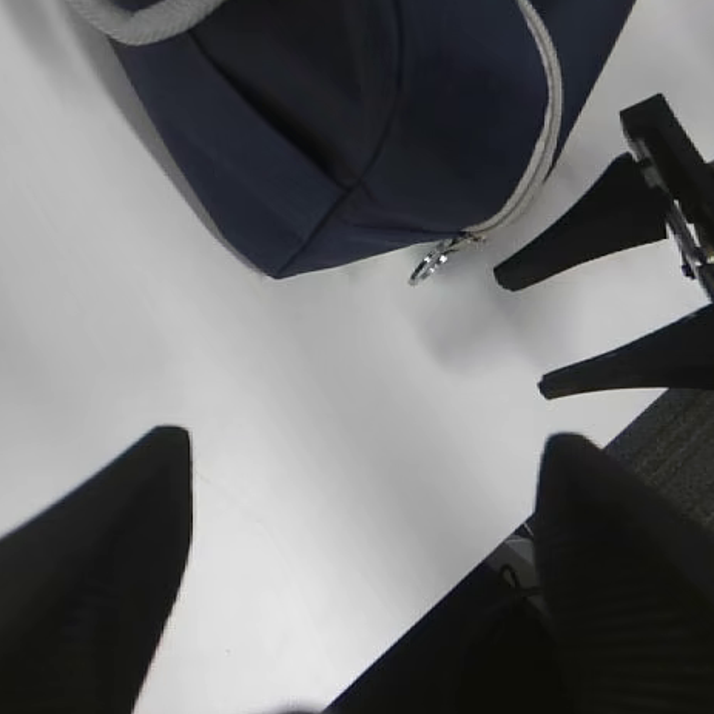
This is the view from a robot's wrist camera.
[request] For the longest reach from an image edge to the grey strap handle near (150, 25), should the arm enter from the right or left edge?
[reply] Right
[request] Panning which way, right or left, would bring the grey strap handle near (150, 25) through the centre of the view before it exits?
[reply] Left
